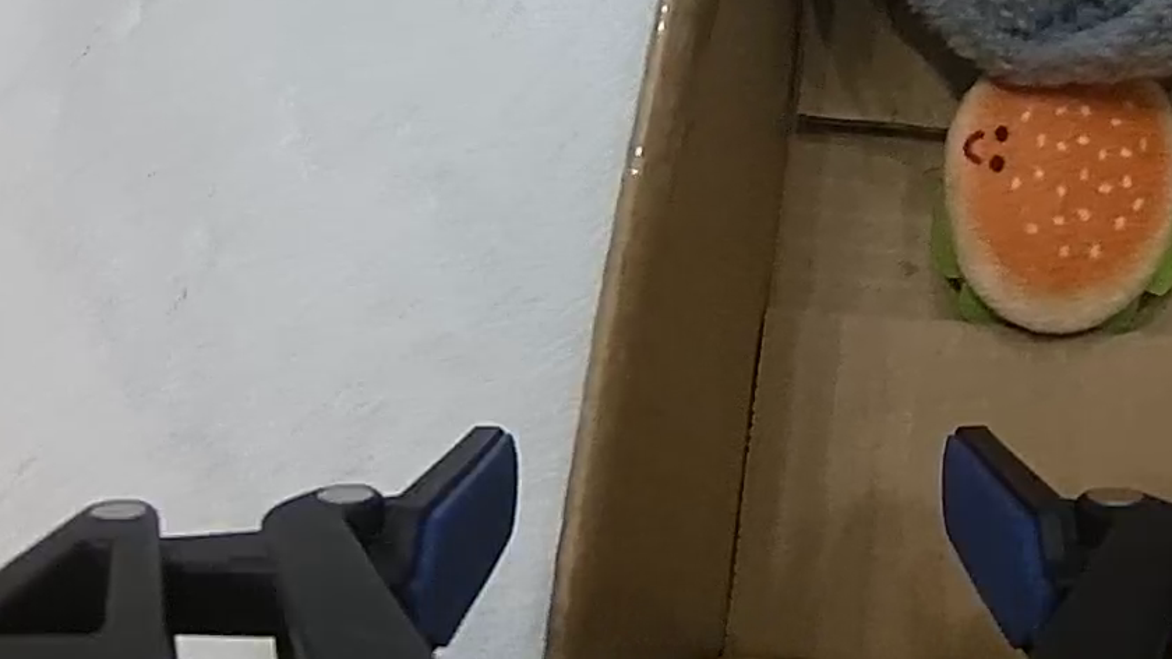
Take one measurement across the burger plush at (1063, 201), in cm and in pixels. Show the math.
Actual size ≈ 4.5 cm
Edges: (1063, 90), (1063, 334)
Size in pixels = 334 - 90 = 244 px
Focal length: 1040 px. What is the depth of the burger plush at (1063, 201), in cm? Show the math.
Distance from the camera = focal length · actual size / size in pixels = 1040 · 4.5 / 244 = 19.2 cm
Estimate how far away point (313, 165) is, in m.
0.25
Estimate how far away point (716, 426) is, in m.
0.17
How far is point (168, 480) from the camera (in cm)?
22.4
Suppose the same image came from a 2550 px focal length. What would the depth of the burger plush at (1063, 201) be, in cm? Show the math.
Distance from the camera = focal length · actual size / size in pixels = 2550 · 4.5 / 244 = 47.0 cm
